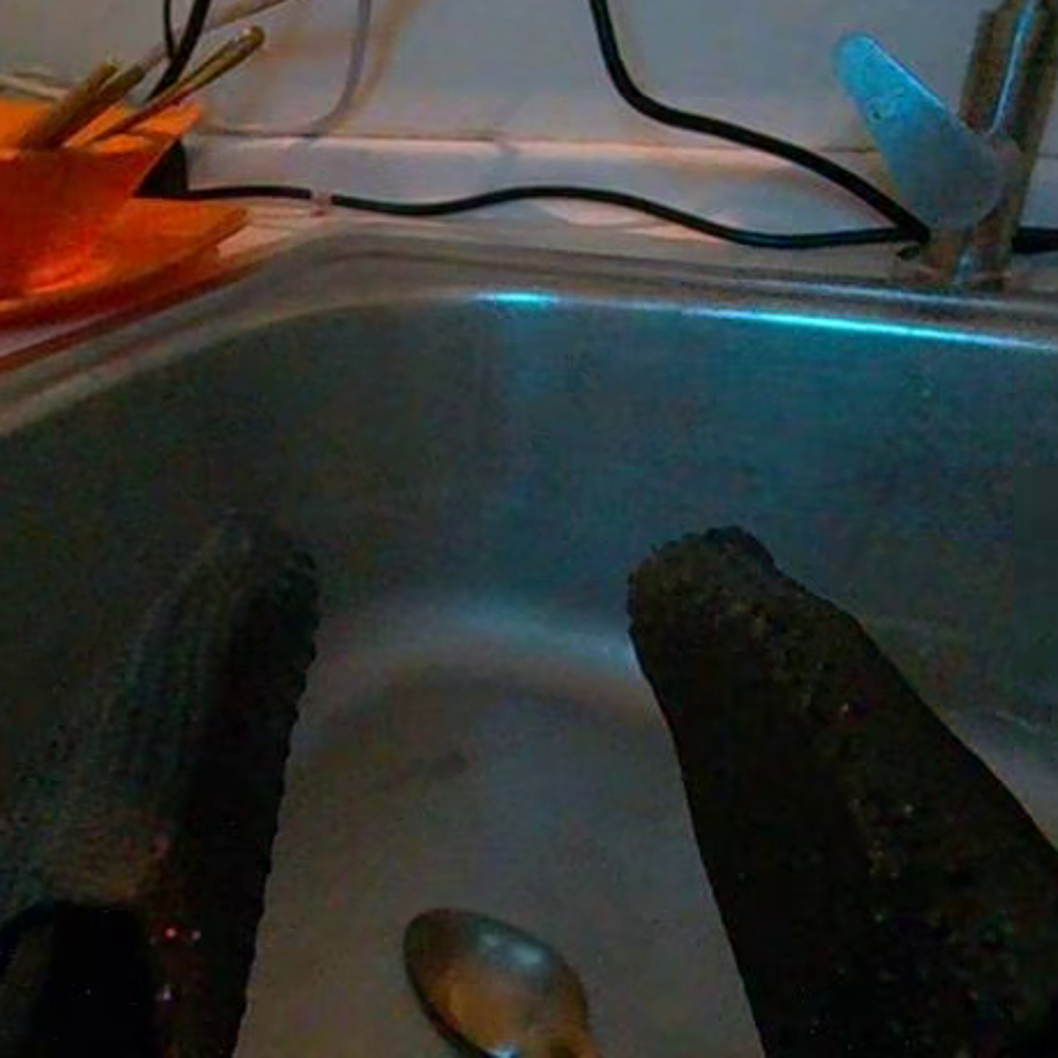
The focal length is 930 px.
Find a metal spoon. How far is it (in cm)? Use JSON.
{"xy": [493, 982], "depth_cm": 28.9}
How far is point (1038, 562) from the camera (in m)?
0.305
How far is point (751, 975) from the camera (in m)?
0.079
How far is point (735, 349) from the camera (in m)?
0.330
